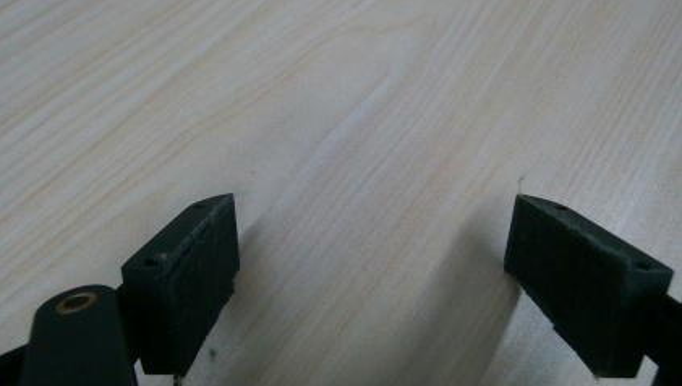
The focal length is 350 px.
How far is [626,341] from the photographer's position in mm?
61

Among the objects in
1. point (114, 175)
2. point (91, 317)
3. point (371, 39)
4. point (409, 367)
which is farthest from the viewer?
point (371, 39)

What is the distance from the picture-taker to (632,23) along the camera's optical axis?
0.136m

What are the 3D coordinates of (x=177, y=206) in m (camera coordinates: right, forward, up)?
(-0.051, 0.109, -0.004)

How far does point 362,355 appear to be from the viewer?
0.093 m

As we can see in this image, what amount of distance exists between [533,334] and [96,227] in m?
0.131

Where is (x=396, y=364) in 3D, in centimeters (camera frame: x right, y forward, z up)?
(1.5, 9.3, -4.5)

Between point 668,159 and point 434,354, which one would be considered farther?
point 668,159

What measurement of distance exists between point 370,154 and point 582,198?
0.223 ft

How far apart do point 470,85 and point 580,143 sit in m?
0.041

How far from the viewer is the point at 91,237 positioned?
0.346 feet

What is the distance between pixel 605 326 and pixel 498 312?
35 mm

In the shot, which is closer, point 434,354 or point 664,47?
point 434,354

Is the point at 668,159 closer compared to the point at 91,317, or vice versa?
the point at 91,317

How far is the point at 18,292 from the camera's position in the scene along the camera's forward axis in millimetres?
100

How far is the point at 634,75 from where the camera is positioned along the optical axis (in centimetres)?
12.7

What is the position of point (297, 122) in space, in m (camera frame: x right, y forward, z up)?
(-0.015, 0.120, 0.024)

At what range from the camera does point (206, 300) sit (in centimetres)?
7.3

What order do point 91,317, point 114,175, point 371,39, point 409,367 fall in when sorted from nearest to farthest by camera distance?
point 91,317
point 409,367
point 114,175
point 371,39

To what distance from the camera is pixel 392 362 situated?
9.3cm

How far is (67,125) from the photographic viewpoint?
4.72 inches

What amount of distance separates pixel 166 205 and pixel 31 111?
0.065 m

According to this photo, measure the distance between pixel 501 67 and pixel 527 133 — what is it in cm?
2.8
